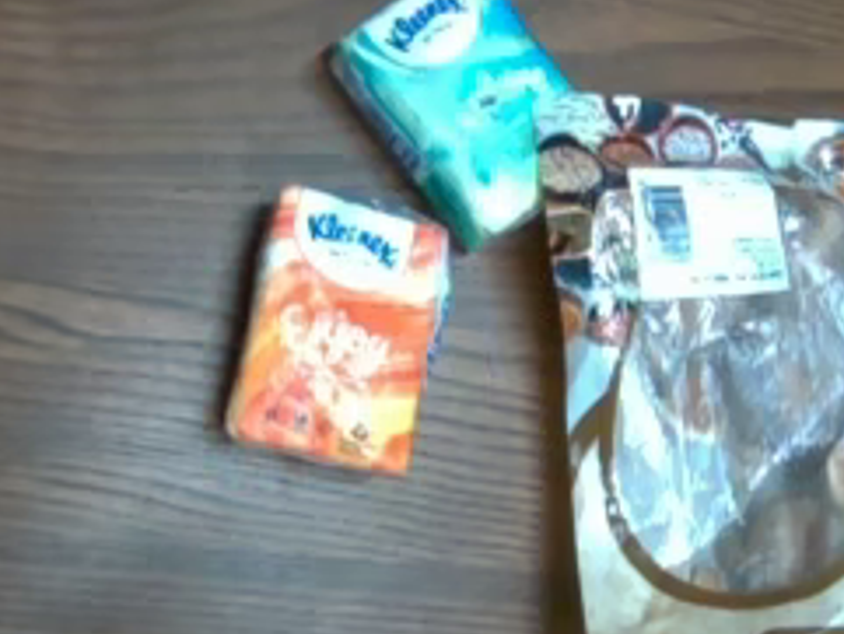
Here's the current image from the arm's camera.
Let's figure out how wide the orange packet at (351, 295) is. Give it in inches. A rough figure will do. about 2in
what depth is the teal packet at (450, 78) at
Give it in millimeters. about 338mm
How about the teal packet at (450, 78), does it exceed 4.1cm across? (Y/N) Y
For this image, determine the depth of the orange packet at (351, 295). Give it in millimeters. about 319mm
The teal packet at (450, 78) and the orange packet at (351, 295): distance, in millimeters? about 74mm
